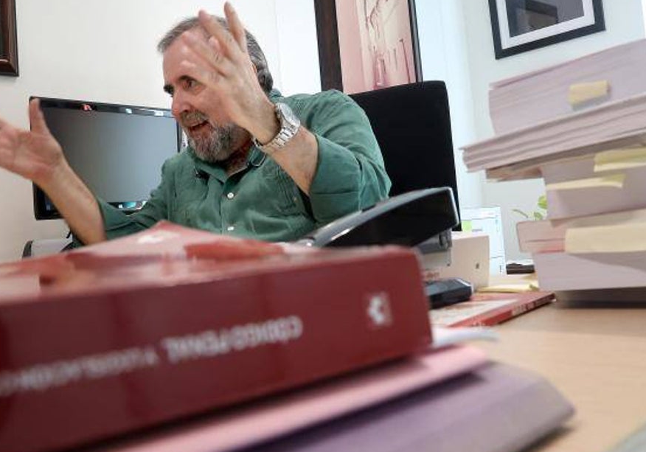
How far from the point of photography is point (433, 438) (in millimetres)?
211

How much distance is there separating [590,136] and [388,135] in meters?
1.02

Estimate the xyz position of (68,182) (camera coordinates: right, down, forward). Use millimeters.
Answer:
(-489, -84, 1185)

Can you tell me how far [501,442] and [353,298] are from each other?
8 centimetres

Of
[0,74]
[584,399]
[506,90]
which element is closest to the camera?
[584,399]

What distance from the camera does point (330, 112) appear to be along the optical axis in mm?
1207

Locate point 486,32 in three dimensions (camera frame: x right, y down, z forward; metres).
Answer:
(0.91, -1.08, 3.38)

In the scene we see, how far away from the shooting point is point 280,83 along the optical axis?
2.33m

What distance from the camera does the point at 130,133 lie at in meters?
1.63

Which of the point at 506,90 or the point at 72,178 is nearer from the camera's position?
the point at 506,90

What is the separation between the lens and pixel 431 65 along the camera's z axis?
3.15 m

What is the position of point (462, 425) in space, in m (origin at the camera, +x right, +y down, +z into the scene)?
(0.05, 0.07, 0.22)

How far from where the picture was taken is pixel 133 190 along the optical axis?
1652mm

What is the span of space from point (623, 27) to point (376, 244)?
114 inches

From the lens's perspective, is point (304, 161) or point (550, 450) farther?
point (304, 161)

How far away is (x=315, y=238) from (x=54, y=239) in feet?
4.06

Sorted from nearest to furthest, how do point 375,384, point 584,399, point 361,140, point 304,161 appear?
point 375,384, point 584,399, point 304,161, point 361,140

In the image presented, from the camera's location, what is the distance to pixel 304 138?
90 centimetres

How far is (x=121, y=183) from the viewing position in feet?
5.31

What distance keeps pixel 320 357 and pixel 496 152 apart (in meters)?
0.44

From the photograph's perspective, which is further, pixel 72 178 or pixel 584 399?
pixel 72 178

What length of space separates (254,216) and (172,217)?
0.29m

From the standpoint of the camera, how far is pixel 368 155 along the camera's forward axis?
1128 mm
